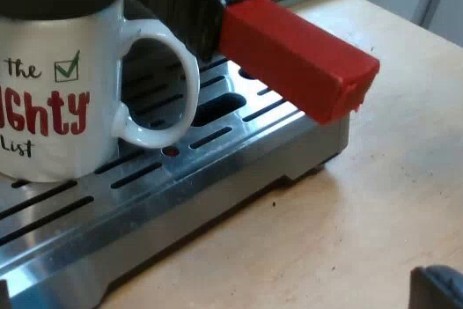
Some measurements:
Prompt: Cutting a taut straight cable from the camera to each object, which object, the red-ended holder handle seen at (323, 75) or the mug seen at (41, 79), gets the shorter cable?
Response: the red-ended holder handle

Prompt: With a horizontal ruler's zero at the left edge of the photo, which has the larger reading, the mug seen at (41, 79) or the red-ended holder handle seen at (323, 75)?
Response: the red-ended holder handle

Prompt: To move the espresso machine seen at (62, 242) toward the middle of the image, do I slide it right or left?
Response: right

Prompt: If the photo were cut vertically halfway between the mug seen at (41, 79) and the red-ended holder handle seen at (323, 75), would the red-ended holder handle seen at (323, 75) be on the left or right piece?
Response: right

